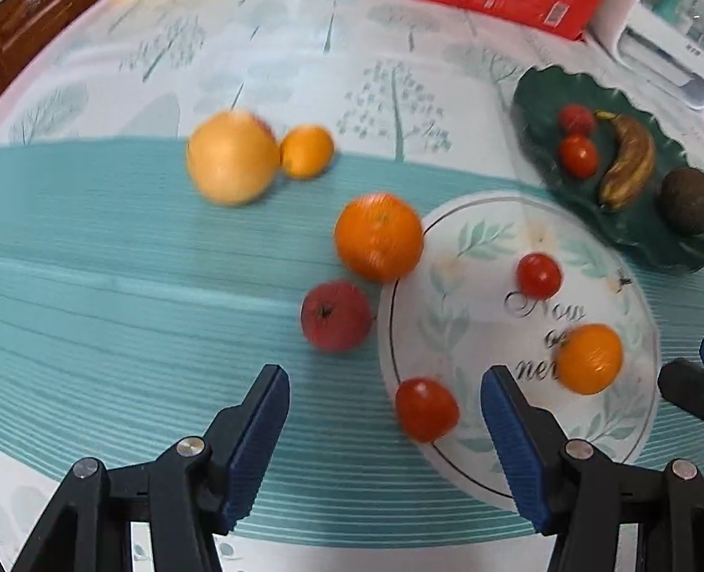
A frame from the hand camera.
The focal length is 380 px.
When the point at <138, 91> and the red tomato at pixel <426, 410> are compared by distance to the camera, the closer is the red tomato at pixel <426, 410>.
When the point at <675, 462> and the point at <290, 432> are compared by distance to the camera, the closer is the point at <675, 462>.
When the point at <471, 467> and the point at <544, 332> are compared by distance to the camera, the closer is the point at <471, 467>.
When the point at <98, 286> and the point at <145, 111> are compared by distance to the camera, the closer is the point at <98, 286>.
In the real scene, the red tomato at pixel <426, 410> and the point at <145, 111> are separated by 29.1cm, point to point.
